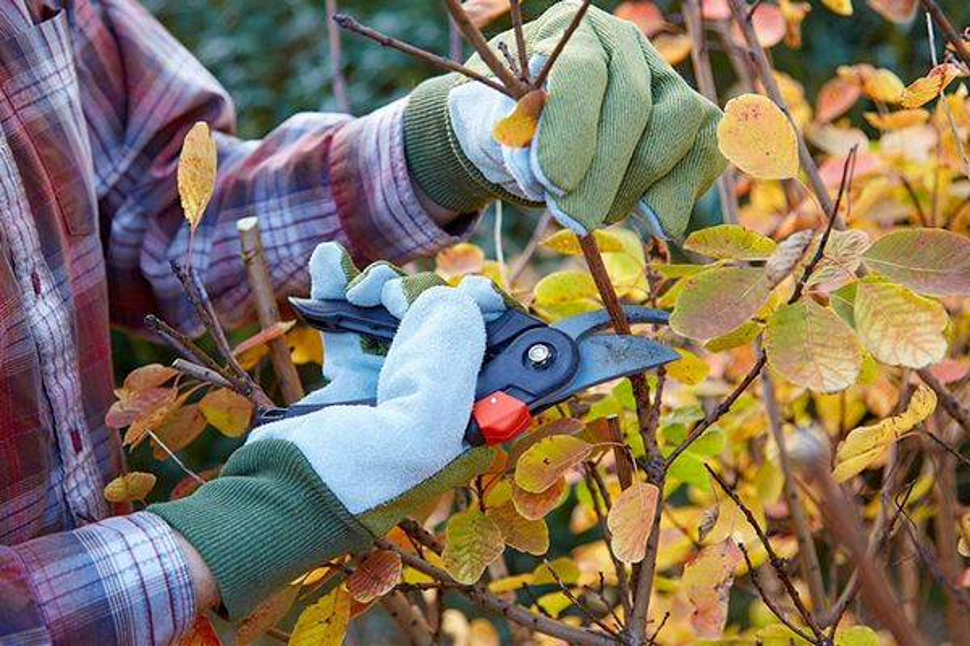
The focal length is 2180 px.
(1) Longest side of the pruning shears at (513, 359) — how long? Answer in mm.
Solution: 206 millimeters, roughly.
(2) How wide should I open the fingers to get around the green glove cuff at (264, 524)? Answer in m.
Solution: That'd be about 0.094 meters.
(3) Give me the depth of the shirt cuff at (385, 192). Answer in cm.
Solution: That's 131.5 centimeters.
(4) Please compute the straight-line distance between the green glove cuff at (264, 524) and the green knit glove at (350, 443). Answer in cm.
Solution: Roughly 5.6 centimeters.
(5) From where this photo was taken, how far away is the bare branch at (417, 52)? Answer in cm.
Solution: 95.9 centimeters.
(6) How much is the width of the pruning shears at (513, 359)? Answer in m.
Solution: Approximately 0.064 meters.
